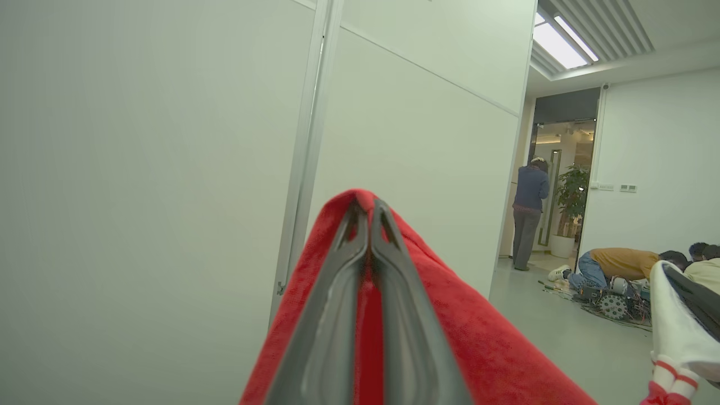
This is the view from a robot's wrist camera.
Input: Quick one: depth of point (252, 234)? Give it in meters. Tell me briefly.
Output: Relative to the camera, point (252, 234) sits at a depth of 0.675 meters.
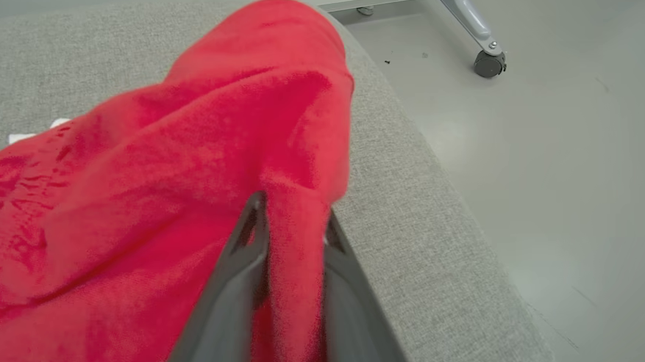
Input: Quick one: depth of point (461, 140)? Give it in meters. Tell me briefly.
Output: Relative to the camera, point (461, 140) sits at a depth of 0.719 meters.
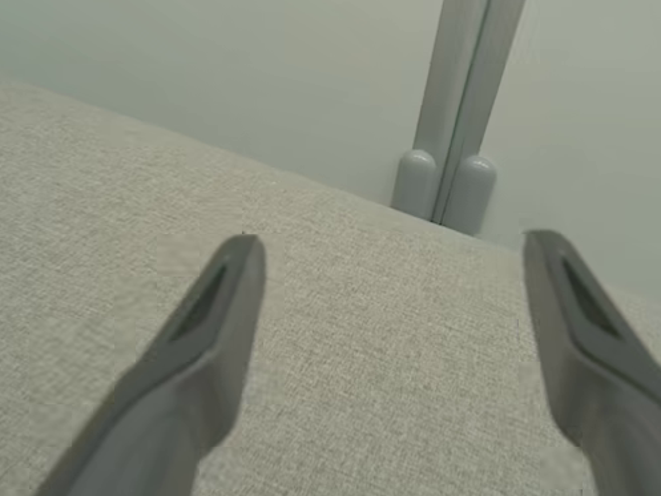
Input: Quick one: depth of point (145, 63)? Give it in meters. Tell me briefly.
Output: Relative to the camera, point (145, 63) sits at a depth of 0.708 meters.
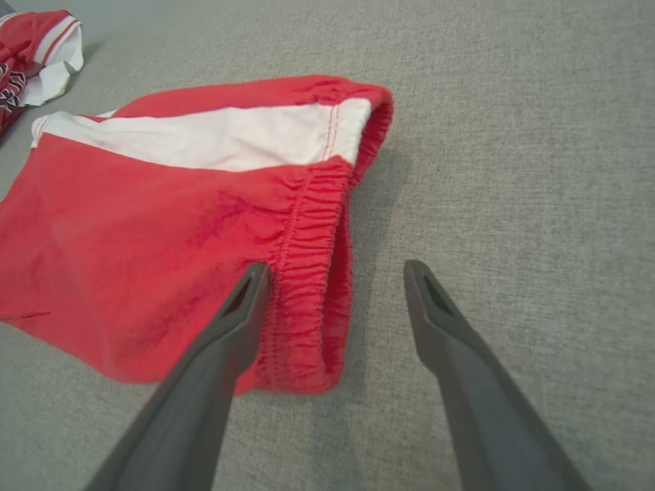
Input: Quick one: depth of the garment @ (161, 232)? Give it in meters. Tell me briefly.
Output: Relative to the camera, the garment @ (161, 232) sits at a depth of 0.146 meters.
